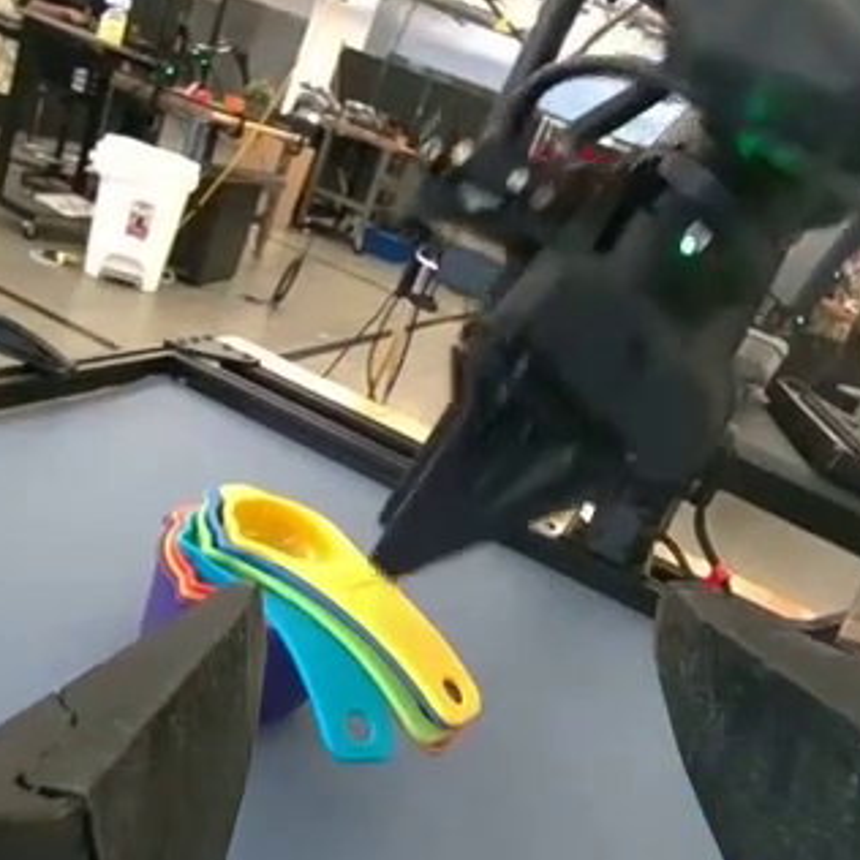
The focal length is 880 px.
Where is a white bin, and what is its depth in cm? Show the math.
Pixel: (148, 180)
Endpoints: (111, 273), (150, 149)
Apparent size = sqrt((150 - 111)**2 + (273 - 149)**2) = 130 px
True size ~ 57.8 cm
Distance = focal length * true size / apparent size = 880 * 57.8 / 130 = 391.3 cm
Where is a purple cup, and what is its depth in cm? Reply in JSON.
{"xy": [161, 591], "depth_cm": 34.9}
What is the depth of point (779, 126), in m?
0.230
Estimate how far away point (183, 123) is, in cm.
475.8
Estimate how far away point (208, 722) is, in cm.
8.2
